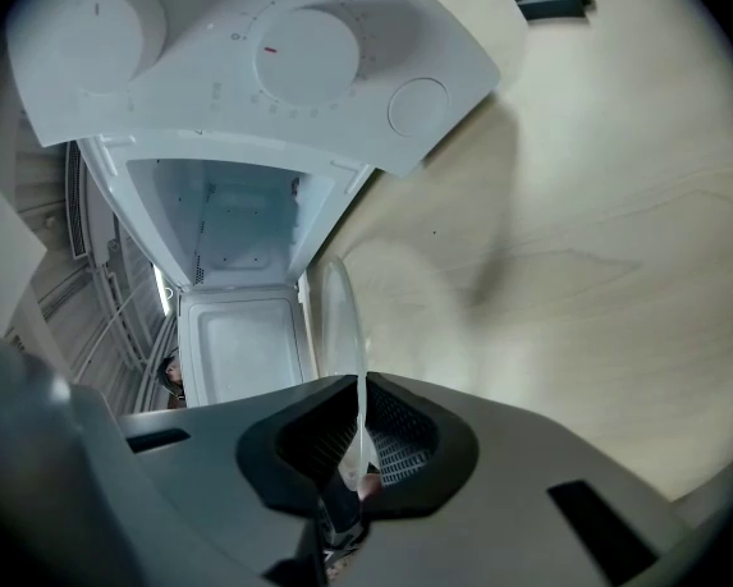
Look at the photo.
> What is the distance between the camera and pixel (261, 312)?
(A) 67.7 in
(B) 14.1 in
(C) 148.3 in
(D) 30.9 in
(B)
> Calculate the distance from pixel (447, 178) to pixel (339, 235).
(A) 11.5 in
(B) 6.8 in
(B)
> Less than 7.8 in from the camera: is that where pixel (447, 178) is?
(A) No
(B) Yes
(B)
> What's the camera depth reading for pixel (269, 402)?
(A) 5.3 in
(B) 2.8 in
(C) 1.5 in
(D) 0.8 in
(B)
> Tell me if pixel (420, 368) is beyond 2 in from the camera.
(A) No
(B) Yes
(B)
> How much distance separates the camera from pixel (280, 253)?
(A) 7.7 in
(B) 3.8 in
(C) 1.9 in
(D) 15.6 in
(D)
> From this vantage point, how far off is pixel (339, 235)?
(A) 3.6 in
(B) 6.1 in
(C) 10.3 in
(C)
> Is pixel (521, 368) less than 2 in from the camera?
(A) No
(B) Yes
(A)
